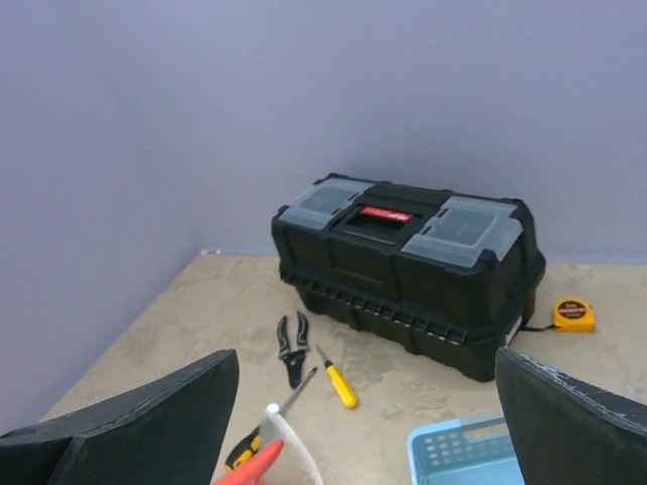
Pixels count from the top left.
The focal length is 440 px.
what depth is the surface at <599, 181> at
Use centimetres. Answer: approx. 64.9 centimetres
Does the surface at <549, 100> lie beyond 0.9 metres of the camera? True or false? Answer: false
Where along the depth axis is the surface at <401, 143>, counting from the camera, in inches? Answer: approx. 30.0 inches
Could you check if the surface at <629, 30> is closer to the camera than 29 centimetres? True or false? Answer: false
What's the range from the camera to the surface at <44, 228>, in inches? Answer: approx. 34.2 inches
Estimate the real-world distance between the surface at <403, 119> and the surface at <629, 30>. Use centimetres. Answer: approx. 33.7 centimetres
